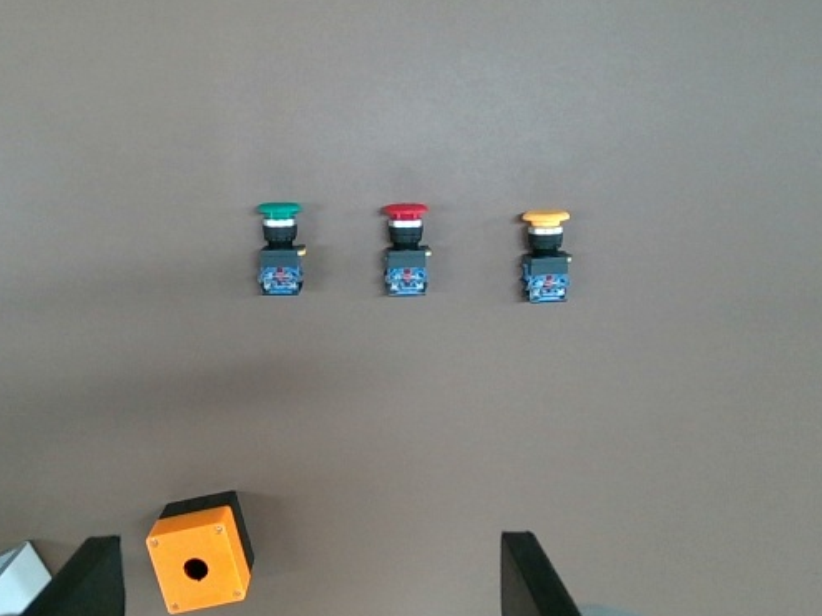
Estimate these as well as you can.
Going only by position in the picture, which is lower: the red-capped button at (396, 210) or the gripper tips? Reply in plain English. In the picture, the gripper tips appear lower than the red-capped button at (396, 210).
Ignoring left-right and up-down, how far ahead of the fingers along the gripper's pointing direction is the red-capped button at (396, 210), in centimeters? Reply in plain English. Looking down the gripper's axis, the fingertips are behind the red-capped button at (396, 210) by 39.2 centimeters.
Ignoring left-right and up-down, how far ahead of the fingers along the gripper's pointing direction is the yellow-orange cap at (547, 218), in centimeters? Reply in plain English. Looking down the gripper's axis, the fingertips are behind the yellow-orange cap at (547, 218) by 38.9 centimeters.
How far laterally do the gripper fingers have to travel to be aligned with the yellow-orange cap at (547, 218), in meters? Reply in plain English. The TCP must translate sideways to align with the yellow-orange cap at (547, 218), by 0.177 meters right.
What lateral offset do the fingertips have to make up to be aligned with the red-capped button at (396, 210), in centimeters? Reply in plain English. The TCP must translate sideways to align with the red-capped button at (396, 210), by 5.0 centimeters right.
